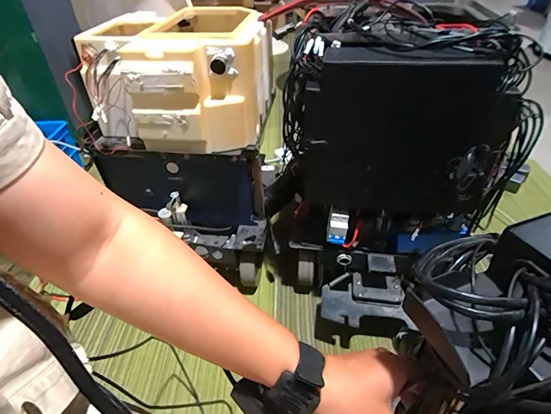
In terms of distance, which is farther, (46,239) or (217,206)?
(217,206)

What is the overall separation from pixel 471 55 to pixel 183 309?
52.8 centimetres

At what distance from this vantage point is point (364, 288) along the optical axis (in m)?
0.79

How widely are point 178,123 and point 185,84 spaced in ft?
0.26

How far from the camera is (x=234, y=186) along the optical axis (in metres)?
0.84

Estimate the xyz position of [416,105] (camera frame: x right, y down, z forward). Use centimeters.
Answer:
(23.0, -16.6, 57.9)

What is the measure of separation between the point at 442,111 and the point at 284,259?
617mm

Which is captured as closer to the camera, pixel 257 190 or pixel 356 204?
pixel 356 204

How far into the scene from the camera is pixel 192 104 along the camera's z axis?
0.68 m

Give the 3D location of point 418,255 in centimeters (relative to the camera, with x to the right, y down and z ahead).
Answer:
(32.0, 10.7, 79.7)

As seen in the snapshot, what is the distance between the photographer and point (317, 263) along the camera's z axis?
0.86 m

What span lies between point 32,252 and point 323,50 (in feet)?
1.69

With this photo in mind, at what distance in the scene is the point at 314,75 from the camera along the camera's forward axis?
1.986 feet

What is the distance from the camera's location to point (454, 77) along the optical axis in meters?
0.52

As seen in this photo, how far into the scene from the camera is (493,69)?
20.42 inches

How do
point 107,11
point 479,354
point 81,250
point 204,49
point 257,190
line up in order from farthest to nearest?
point 107,11
point 257,190
point 204,49
point 81,250
point 479,354

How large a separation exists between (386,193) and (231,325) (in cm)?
49.9

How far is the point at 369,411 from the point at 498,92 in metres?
0.49

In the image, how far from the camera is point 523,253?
24.2cm

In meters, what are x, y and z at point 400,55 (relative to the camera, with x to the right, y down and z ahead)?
(0.188, -0.227, 0.533)

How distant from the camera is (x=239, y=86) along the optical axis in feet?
2.32

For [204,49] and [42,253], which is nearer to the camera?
[42,253]

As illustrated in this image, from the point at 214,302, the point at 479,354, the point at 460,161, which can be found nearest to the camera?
the point at 479,354
